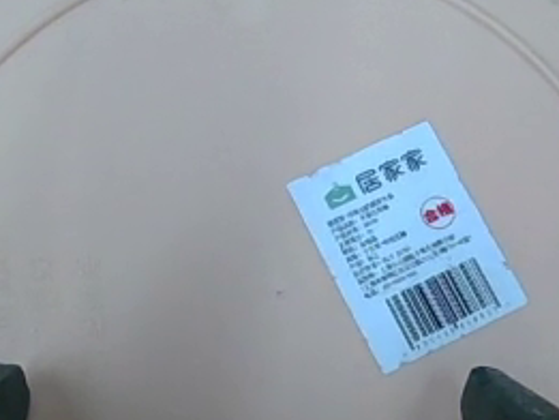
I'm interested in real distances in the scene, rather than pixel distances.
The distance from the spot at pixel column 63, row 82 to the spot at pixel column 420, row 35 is 2.9 inches.
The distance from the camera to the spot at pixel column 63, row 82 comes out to 6.6 inches.
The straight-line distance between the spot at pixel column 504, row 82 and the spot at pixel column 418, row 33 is 0.8 inches.
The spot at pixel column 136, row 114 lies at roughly 6.6 inches from the camera.
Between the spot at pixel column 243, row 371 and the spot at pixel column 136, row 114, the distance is 2.2 inches.
